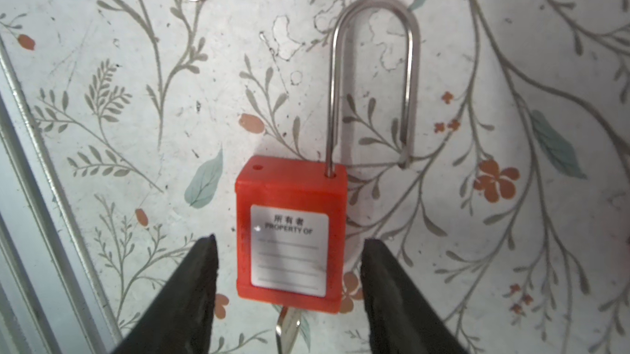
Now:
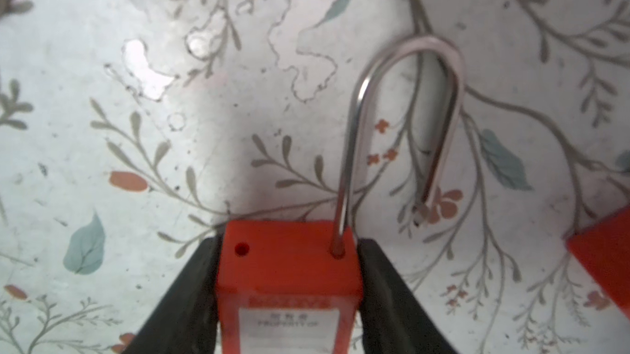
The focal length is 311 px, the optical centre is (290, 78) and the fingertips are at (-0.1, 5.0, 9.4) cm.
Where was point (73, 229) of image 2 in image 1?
[201, 162]
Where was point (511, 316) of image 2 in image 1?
[585, 346]
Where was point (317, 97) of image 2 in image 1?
[398, 68]
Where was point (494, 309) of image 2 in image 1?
[564, 328]
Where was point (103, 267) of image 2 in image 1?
[212, 203]
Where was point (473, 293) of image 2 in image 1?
[538, 300]
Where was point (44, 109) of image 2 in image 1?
[213, 60]
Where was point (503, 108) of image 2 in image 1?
[549, 92]
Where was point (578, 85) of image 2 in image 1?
[613, 78]
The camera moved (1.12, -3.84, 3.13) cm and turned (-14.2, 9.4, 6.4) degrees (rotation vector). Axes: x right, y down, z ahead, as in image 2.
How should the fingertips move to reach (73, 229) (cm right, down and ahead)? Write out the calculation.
Match in image 1: (201, 162)
Lens distortion: small
Without the rotation = (201, 162) rotated by (14.2, -9.4, -6.4) degrees = (153, 98)
Parallax in y = 98 - 229 = -131 px
Pixels from centre = 98 - 78 = 20 px
Depth = (focal length * move down - pixels from centre * move ahead) / parallax = (311 * (-3.84) - 20 * 3.13) / (-131) = (-1194.24 - 62.6) / (-131) = -1256.84 / (-131) = 9.6 cm
Right of the camera ≈ -6.7 cm
Down from the camera ≈ 4.4 cm
Offset = (right, down, depth) - fingertips = (-6.7, 4.4, 9.6) - (-0.1, 5.0, 9.4) = (-6.6, -0.6, 0.2) cm
Between the fingers? no
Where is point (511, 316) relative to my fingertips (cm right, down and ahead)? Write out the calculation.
Match in image 1: (585, 346)
Lens distortion: small
Without the rotation = (585, 346) rotated by (14.2, -9.4, -6.4) degrees = (487, 190)
Parallax in y = 190 - 316 = -126 px
Pixels from centre = 190 - 78 = 112 px
Depth = (focal length * move down - pixels from centre * move ahead) / parallax = (311 * (-3.84) - 112 * 3.13) / (-126) = (-1194.24 - 350.56) / (-126) = -1544.8 / (-126) = 12.3 cm
Right of the camera ≈ 8.8 cm
Down from the camera ≈ 8.9 cm
Offset = (right, down, depth) - fingertips = (8.8, 8.9, 12.3) - (-0.1, 5.0, 9.4) = (8.9, 3.9, 2.9) cm
Between the fingers? no
